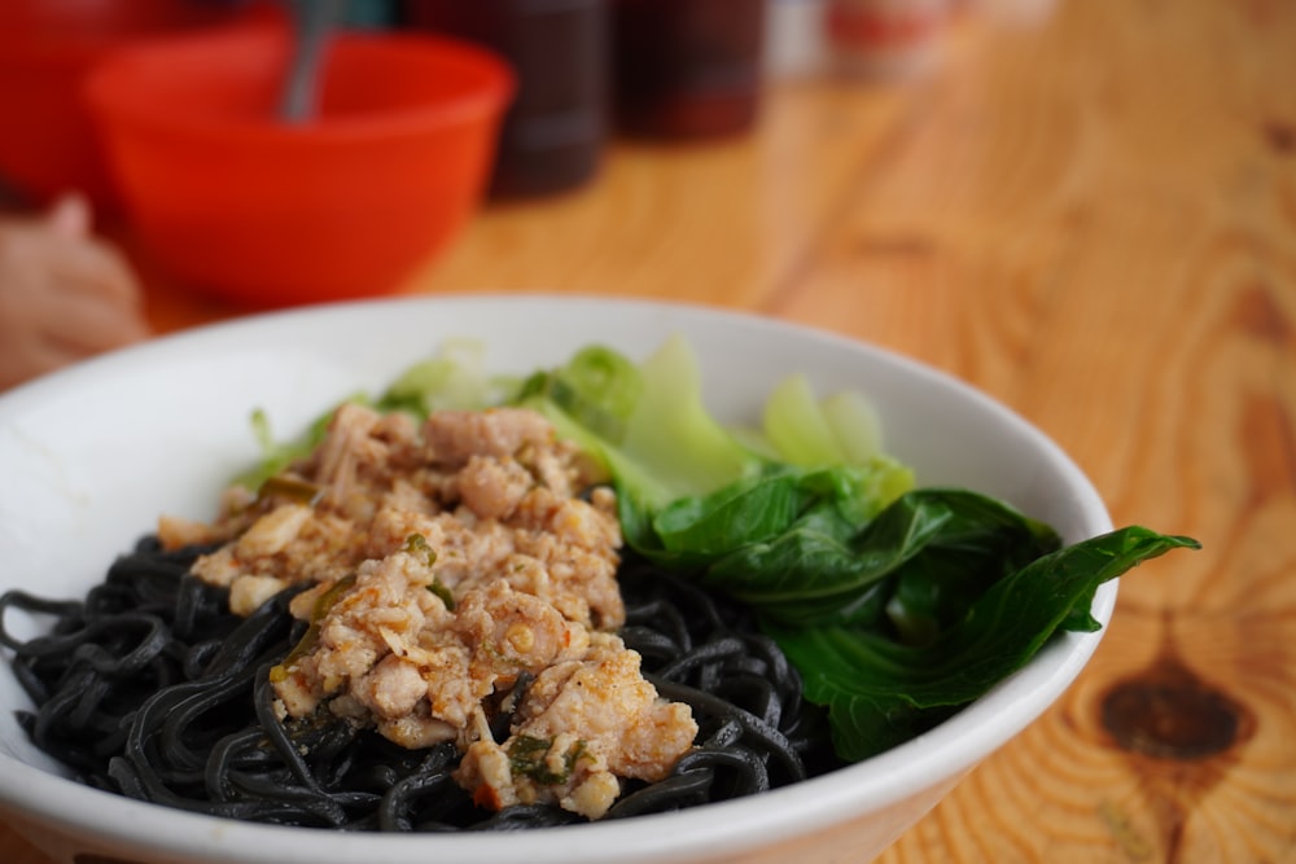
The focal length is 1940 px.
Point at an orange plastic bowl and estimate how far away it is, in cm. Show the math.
Position in the image: (309, 171)
Endpoints: (110, 163), (491, 152)
Apparent size = sqrt((491 - 110)^2 + (163 - 152)^2) = 381 px
Actual size: about 10.0 cm
Depth = focal length * actual size / apparent size = 1940 * 10.0 / 381 = 50.9 cm
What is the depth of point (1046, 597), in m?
0.323
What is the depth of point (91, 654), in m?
0.337
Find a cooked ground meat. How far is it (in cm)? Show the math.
Position in the image: (455, 599)
Endpoints: (284, 474), (673, 762)
Apparent size = sqrt((673 - 284)^2 + (762 - 474)^2) = 484 px
Actual size: about 8.2 cm
Depth = focal length * actual size / apparent size = 1940 * 8.2 / 484 = 32.9 cm
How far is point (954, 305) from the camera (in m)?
0.552
